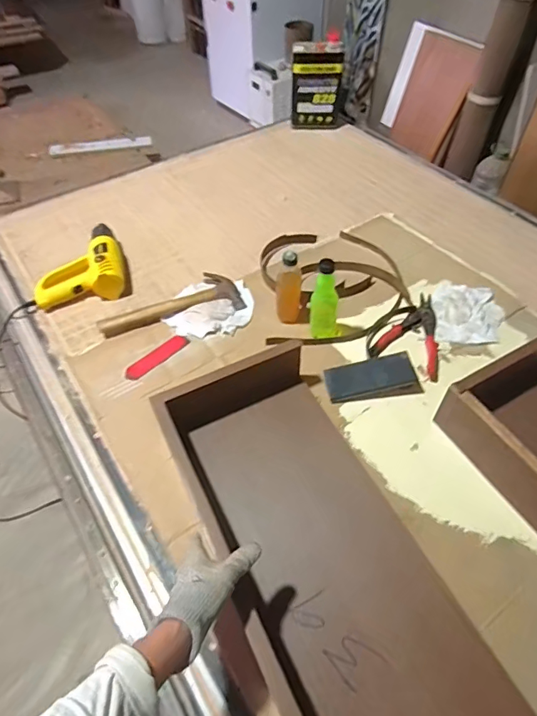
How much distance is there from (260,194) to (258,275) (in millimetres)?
351

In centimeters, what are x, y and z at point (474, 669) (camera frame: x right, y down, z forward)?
(26.6, 40.3, 59.4)

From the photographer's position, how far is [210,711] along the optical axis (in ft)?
2.05

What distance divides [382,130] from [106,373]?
2282mm

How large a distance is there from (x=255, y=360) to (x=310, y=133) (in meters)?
1.08

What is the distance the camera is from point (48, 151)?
2.48m

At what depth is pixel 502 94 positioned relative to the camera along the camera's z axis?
196.6 cm

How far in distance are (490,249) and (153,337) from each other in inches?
33.57

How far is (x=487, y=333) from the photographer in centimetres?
98.8

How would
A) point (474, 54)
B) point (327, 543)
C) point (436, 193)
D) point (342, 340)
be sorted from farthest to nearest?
1. point (474, 54)
2. point (436, 193)
3. point (342, 340)
4. point (327, 543)

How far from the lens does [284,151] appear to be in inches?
59.97

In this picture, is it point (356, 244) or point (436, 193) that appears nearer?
point (356, 244)

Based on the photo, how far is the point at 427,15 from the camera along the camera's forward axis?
223.1 cm

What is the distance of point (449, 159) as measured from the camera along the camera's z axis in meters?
2.23

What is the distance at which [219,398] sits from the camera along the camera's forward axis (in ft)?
2.82

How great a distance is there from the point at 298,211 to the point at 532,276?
0.61 meters

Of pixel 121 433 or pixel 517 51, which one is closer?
pixel 121 433

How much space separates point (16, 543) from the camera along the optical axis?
1394 millimetres

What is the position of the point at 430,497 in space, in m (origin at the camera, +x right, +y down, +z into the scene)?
(0.275, 0.237, 0.777)

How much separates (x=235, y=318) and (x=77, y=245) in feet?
1.75

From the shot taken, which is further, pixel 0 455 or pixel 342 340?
pixel 0 455

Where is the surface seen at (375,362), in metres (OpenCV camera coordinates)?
(0.211, 0.008, 0.906)

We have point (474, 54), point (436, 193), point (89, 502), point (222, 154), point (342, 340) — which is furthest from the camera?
point (474, 54)
